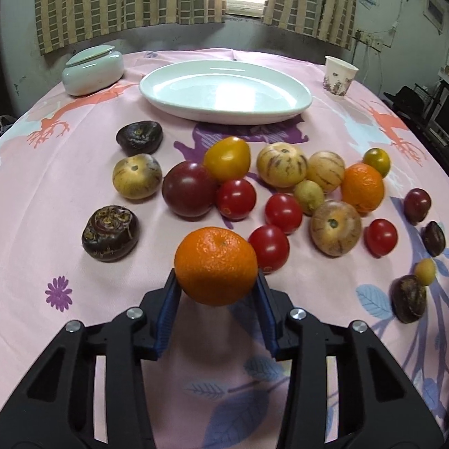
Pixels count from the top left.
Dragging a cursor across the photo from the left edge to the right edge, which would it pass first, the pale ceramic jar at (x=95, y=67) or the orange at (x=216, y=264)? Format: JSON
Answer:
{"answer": "the pale ceramic jar"}
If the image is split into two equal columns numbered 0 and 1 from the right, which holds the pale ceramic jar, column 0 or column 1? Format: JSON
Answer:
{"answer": "column 1"}
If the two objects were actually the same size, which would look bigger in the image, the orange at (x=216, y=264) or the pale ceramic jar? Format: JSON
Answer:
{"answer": "the orange"}
